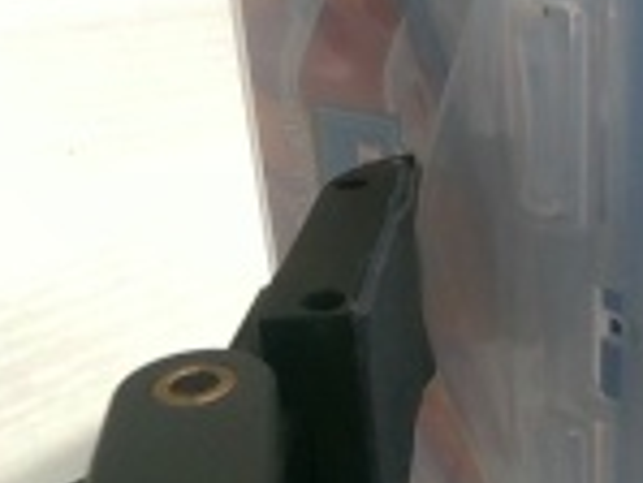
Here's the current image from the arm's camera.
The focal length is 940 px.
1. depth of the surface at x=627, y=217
around 10.8cm
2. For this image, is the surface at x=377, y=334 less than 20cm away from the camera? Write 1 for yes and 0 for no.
1
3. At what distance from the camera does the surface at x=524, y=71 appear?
around 11.6cm
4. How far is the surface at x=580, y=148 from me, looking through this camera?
around 11.1cm
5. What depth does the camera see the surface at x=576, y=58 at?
around 10.6cm
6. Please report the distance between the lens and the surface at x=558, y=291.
around 12.5cm
